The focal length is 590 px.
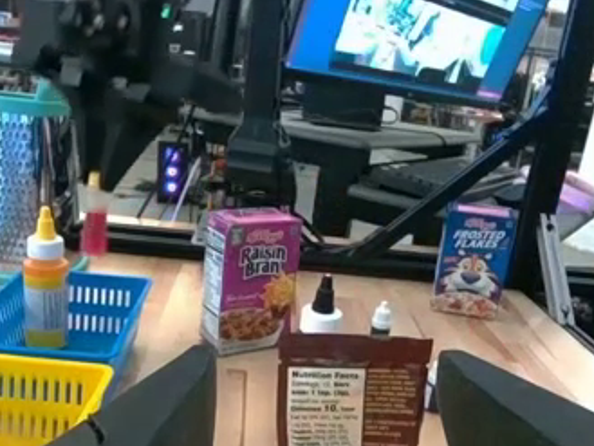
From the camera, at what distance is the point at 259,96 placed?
2.249 feet

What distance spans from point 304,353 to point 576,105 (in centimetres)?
61.7

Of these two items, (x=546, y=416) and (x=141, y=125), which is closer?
(x=546, y=416)

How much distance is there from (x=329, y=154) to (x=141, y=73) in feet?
2.729

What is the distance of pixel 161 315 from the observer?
0.616 meters

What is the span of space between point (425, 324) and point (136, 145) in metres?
0.396

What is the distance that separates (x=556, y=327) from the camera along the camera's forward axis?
2.300ft

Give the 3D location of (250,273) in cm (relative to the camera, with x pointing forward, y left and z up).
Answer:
(54.3, 4.4, -4.8)

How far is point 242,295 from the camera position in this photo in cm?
54.5

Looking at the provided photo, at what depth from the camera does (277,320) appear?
1.885 feet

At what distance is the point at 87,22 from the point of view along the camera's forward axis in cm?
40.1

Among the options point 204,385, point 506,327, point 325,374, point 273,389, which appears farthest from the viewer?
point 506,327

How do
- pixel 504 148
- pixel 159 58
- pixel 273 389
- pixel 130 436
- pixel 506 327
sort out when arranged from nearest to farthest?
1. pixel 130 436
2. pixel 159 58
3. pixel 273 389
4. pixel 506 327
5. pixel 504 148

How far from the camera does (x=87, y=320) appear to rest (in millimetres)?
542

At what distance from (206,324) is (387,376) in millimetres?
306

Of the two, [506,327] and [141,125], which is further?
[506,327]

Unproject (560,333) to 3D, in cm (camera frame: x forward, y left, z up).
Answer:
(69.0, -31.0, -13.1)

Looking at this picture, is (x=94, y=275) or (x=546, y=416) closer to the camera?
(x=546, y=416)

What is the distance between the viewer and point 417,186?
1187 mm

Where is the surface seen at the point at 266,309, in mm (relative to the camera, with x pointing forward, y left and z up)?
(564, 30, -85)

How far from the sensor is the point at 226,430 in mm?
432

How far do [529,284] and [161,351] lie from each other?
1.713 ft

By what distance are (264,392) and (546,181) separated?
1.623 feet
